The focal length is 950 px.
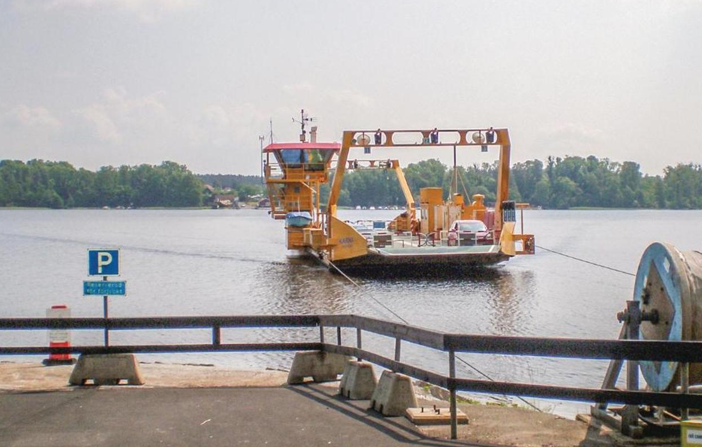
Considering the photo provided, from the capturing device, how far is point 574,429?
36.2 feet

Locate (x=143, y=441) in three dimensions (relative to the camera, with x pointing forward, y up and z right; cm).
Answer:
(936, -213, -201)

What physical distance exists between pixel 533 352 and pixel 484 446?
110 cm

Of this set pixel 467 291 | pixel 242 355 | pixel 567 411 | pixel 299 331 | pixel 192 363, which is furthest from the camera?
pixel 467 291

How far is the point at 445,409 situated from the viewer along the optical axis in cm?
1073

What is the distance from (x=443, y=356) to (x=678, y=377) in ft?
49.0

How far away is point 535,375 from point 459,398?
9198 mm

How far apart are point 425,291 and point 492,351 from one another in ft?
124

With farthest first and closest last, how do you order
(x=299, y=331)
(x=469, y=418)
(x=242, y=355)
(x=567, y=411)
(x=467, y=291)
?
(x=467, y=291) > (x=299, y=331) > (x=242, y=355) > (x=567, y=411) > (x=469, y=418)

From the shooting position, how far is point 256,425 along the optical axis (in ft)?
32.9

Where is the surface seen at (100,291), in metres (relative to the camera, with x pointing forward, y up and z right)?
(15.27, -1.07, -3.94)

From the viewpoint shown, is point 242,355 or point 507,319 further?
point 507,319

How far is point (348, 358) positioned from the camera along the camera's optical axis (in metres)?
13.1

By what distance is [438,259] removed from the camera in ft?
162

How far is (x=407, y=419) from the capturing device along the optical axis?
10.3 meters

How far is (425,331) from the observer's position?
1003 cm

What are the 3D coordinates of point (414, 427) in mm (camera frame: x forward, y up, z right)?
(9918, -2145, 673)

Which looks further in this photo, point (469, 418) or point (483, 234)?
point (483, 234)

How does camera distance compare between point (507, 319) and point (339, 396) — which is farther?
point (507, 319)

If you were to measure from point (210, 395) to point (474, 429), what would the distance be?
11.4 ft

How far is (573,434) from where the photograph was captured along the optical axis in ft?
35.1

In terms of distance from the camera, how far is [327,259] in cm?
5281

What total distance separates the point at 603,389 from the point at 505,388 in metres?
0.99
